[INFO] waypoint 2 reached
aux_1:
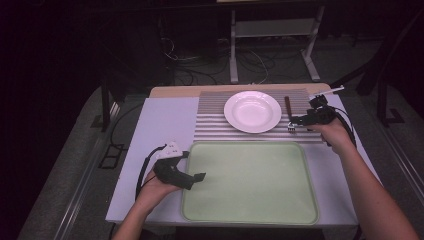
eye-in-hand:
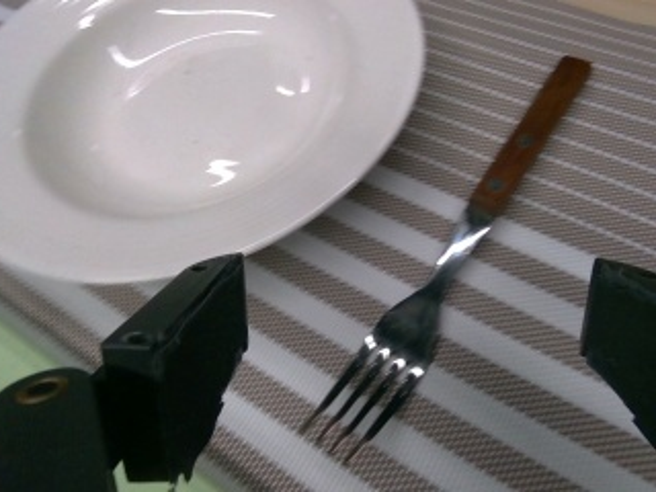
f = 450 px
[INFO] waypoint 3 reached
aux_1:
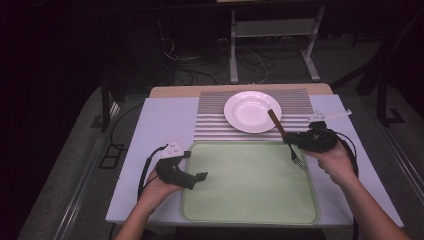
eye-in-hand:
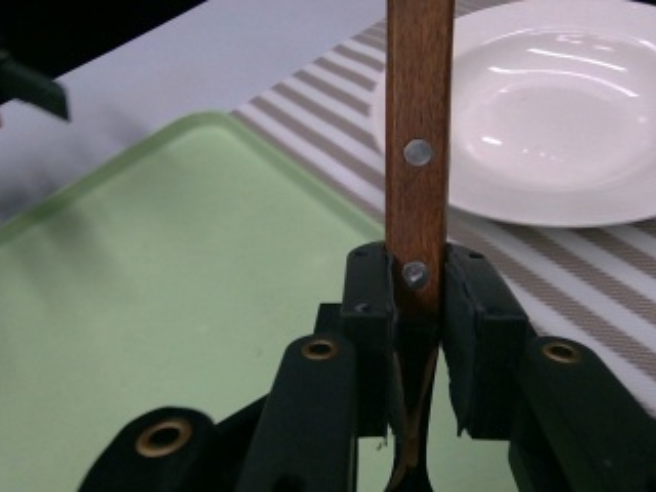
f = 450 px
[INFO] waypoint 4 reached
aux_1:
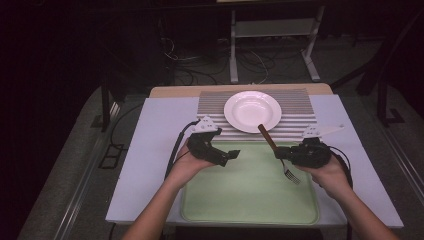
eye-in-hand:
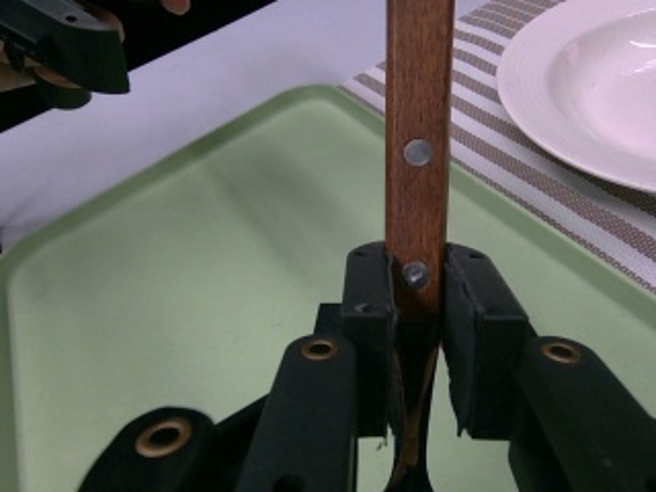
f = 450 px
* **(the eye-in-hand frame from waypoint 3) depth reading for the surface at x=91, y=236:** 0.32 meters.
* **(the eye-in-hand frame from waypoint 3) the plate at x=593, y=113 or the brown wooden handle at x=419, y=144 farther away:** The plate.
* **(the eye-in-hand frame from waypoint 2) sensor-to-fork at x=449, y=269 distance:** 0.17 meters.
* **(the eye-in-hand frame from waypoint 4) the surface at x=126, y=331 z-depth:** 0.26 meters.
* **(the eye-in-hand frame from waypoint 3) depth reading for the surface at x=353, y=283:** 0.08 meters.
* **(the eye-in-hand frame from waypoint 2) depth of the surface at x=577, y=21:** 0.23 meters.
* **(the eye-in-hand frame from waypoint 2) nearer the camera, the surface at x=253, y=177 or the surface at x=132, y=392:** The surface at x=132, y=392.
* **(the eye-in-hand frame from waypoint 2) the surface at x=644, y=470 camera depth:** 0.13 meters.
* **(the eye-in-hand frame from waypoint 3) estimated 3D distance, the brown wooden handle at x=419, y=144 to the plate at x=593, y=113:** 0.24 meters.
